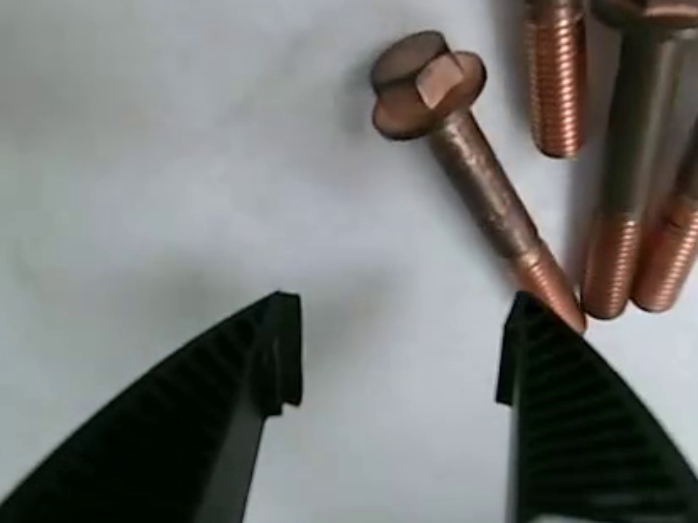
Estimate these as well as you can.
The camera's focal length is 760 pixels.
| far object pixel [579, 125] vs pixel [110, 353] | pixel [110, 353] |
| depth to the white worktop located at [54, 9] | 14 cm |
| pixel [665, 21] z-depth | 13 cm |
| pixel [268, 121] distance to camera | 15 cm |
